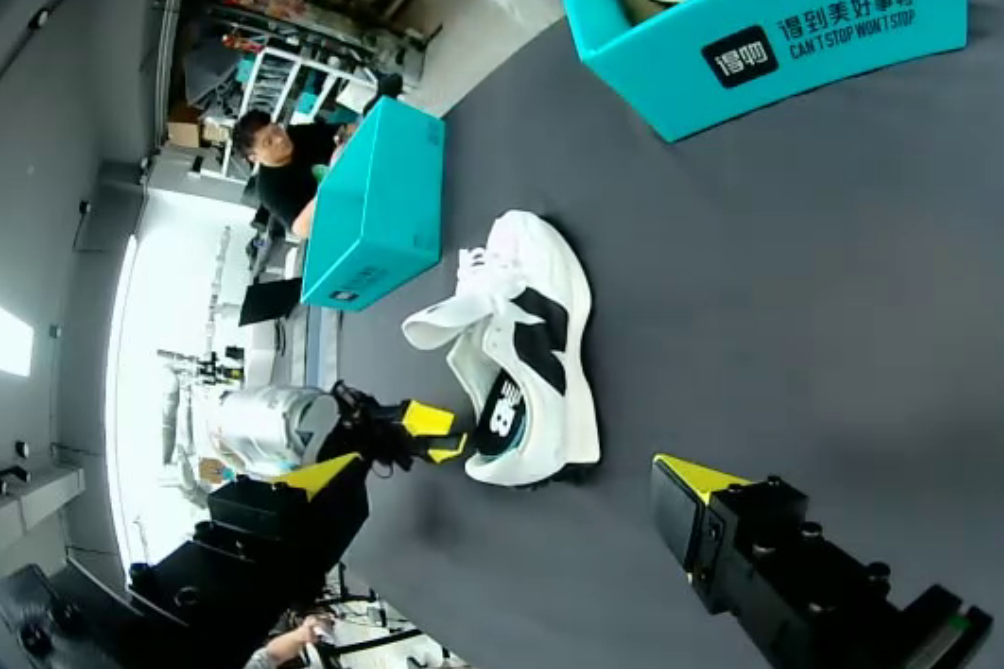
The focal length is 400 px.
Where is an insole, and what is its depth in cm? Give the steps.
Location: (503, 418)
Edges: (489, 457), (517, 384)
Apparent size = √((517 − 489)² + (457 − 384)²) = 78 px
Actual size ≈ 7.1 cm
Distance = focal length × actual size ÷ apparent size = 400 × 7.1 ÷ 78 = 36.4 cm
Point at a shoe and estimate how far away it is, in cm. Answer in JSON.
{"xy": [515, 316], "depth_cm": 35.9}
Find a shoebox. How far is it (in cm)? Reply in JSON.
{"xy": [377, 225], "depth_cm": 55.6}
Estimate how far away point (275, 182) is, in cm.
137.7
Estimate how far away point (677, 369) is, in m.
0.316
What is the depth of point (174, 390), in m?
1.210
